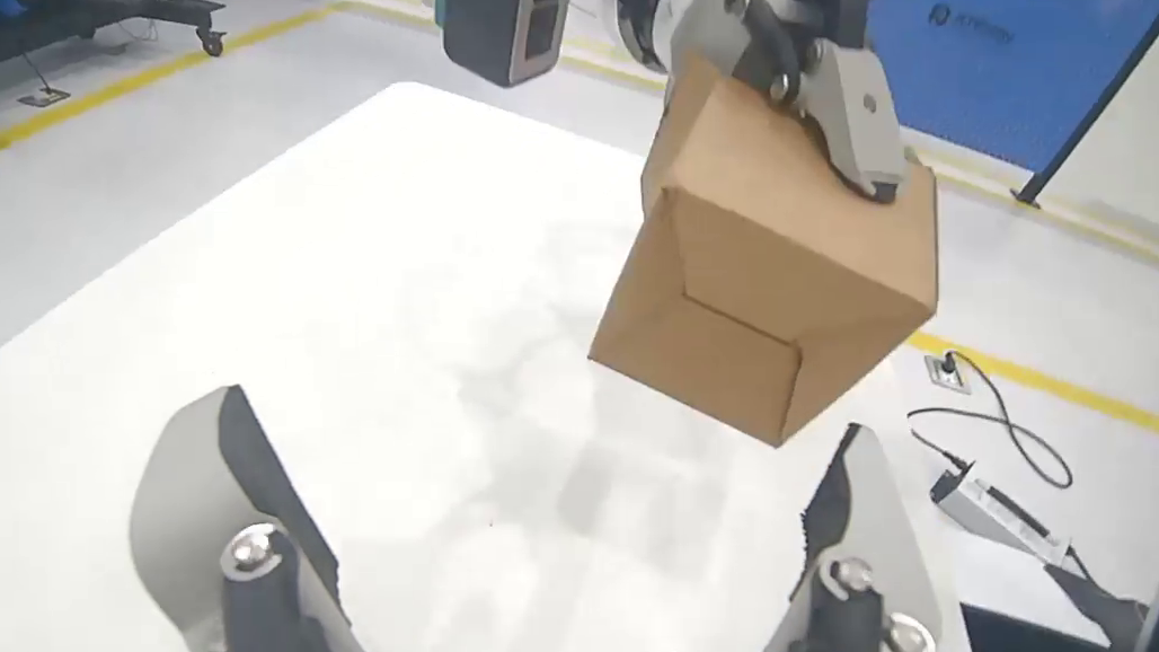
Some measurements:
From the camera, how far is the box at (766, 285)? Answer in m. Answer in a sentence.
The camera is separated from the box at (766, 285) by 0.154m.

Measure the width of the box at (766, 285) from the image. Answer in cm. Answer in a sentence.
The physical width of the box at (766, 285) comes out to 8.1cm.

